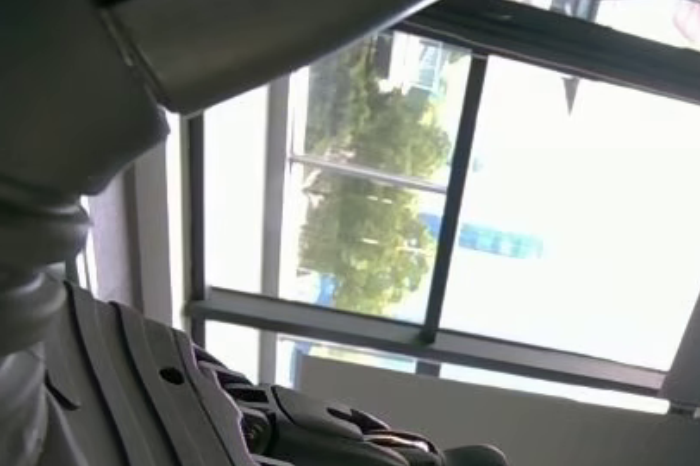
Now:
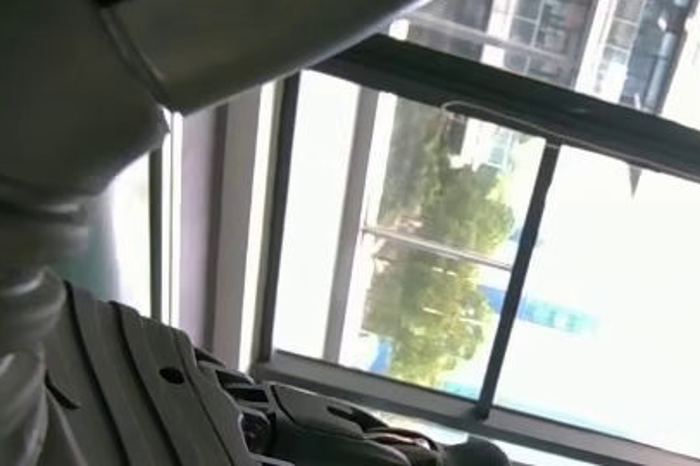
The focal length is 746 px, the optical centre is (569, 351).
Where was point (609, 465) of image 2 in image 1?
[560, 379]
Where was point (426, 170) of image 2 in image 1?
[354, 95]
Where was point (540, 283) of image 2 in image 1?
[480, 210]
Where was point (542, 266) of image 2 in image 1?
[480, 192]
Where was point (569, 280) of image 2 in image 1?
[511, 205]
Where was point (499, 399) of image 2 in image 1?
[445, 323]
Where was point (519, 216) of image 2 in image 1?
[453, 137]
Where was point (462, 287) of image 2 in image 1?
[402, 216]
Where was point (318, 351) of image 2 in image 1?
[255, 286]
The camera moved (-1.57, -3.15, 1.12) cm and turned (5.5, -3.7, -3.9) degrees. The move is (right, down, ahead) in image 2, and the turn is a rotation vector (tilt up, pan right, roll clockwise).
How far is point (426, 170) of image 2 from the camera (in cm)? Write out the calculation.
Match in image 1: (354, 95)
Lens distortion: small
With the camera's turn undone = (354, 95) rotated by (-5.5, 3.7, 3.9) degrees = (425, 164)
Disparity in y = 164 - 170 = -6 px, too small to triangulate
Depth by eye ≈ 237.6 cm
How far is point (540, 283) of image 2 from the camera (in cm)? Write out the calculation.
Match in image 1: (480, 210)
Lens distortion: small
With the camera's turn undone = (480, 210) rotated by (-5.5, 3.7, 3.9) degrees = (537, 280)
Disparity in x = 537 - 540 = -3 px, too small to triangulate
Depth by eye ≈ 248.1 cm
